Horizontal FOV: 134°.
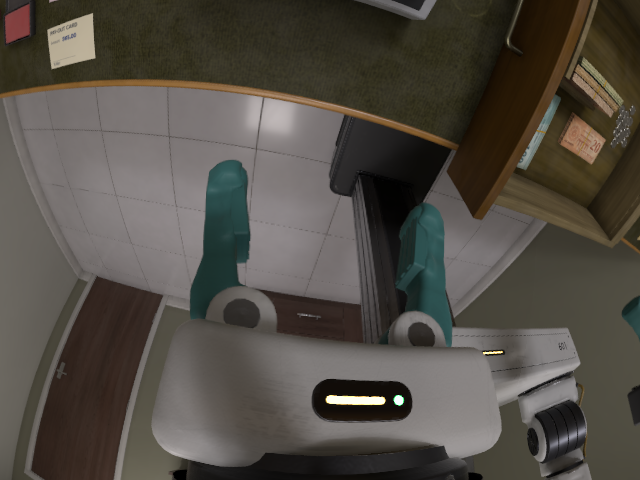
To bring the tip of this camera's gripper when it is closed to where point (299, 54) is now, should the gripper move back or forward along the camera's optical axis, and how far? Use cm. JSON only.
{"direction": "forward", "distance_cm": 18.3}

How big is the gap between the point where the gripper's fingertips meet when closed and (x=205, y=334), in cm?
8.9

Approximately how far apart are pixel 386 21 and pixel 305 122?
88.6 centimetres

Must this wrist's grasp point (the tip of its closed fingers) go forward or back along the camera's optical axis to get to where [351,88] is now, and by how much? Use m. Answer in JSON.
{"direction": "forward", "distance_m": 0.217}

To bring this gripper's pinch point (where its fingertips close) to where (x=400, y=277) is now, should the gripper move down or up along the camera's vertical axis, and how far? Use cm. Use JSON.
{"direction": "down", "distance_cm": 3.3}

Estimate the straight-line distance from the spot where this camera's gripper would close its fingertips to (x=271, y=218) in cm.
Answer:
141.8

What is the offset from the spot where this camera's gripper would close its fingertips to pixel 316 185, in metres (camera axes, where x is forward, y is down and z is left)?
(1.226, -0.253, 0.022)

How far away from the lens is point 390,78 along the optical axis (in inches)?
12.76

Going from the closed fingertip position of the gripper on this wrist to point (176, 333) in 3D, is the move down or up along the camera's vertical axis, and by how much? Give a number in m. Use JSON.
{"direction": "down", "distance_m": 0.036}

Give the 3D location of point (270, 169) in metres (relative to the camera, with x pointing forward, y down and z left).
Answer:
(1.285, -0.341, 0.239)

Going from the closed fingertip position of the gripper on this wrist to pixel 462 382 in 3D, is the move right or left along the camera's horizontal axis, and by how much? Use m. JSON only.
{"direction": "right", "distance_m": 0.026}

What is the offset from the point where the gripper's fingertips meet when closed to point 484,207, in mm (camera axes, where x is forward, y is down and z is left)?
(203, -26, -218)

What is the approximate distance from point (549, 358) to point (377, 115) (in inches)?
17.81

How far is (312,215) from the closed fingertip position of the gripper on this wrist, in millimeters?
1372

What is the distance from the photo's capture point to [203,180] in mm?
1326

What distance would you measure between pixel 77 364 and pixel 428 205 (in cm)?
264.2

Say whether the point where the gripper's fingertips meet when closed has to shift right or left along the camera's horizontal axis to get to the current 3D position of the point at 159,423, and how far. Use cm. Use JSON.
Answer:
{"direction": "left", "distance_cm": 3.0}

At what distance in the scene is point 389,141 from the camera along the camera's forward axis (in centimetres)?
90.8

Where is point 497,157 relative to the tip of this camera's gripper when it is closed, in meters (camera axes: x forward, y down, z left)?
(0.171, -0.088, -0.225)

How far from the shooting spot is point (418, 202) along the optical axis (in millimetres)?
1096
